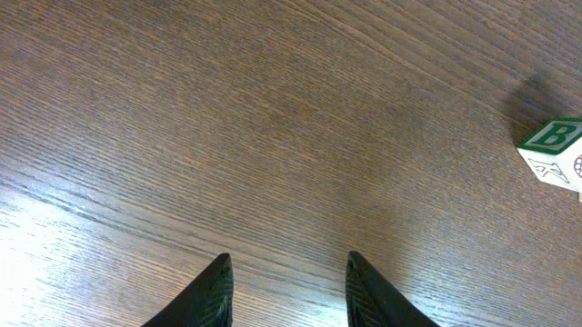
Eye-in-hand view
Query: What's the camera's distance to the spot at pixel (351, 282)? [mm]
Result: 87
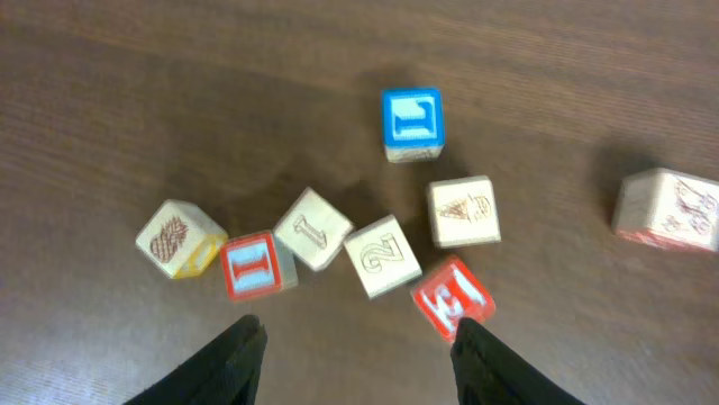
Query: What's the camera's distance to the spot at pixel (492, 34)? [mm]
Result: 219
